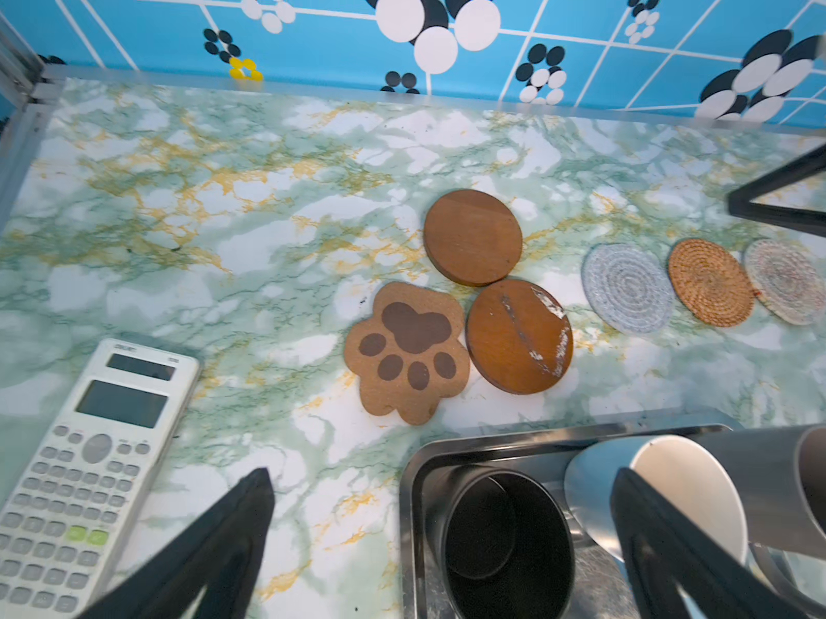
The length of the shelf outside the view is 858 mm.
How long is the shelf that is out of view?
858 mm
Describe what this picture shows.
A marble-patterned surface holds a calculator, several coasters and a metal tray of cups, with a blue patterned panel behind and dark gripper parts in the foreground.
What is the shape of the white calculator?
A rounded rectangle
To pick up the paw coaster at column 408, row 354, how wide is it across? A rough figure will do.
5 inches
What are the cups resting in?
The cups are in a metal tray.
